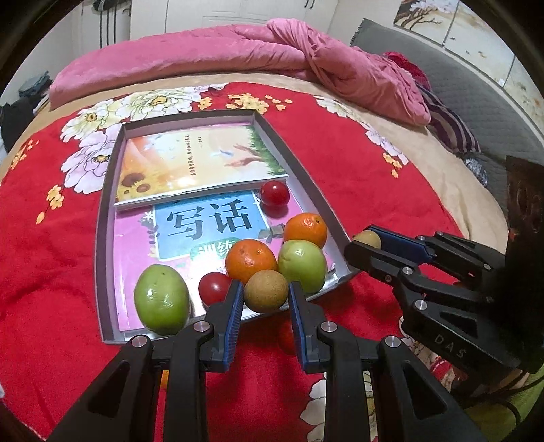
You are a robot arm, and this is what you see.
(1) Is the spot at pixel [267, 342] more than 40 centimeters from where the picture was taken?
Solution: no
(2) Distance of the spot at pixel [107, 259] from the lens? Use a full sentence.
Solution: The camera sees the spot at pixel [107, 259] at a depth of 15.0 centimeters.
(3) How far away from the viewer does the spot at pixel [150, 322] sit? Use a full sentence.
Solution: From the viewpoint of this photo, the spot at pixel [150, 322] is 11.6 centimeters away.
(4) i need the depth for the spot at pixel [420, 280]
Use a full sentence.
Solution: The spot at pixel [420, 280] has a depth from the camera of 9.3 centimeters.
(5) how much deeper in the frame is the spot at pixel [110, 199] than the spot at pixel [292, 355]
Use a full sentence.
Solution: The spot at pixel [110, 199] sits deeper in the scene than the spot at pixel [292, 355], by 2.4 centimeters.
(6) distance from camera to the spot at pixel [429, 168]? Tell me briefly.
Solution: The spot at pixel [429, 168] sits 43.0 centimeters from the camera.
